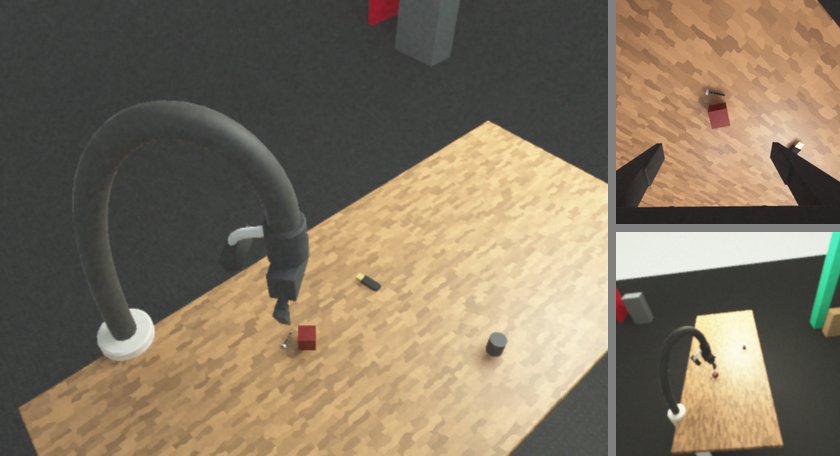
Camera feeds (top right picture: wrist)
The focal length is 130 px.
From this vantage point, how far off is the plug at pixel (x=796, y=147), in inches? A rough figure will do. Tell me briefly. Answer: The depth at the plug at pixel (x=796, y=147) is 10 inches.
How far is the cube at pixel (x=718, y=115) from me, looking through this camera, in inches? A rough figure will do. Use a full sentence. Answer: From the look of it, the cube at pixel (x=718, y=115) is 8 inches from the camera.
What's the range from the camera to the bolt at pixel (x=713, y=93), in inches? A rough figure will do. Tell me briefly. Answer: The depth at the bolt at pixel (x=713, y=93) is 8 inches.
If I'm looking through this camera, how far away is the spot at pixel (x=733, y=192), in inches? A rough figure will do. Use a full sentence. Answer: The spot at pixel (x=733, y=192) has a depth from the camera of 12 inches.
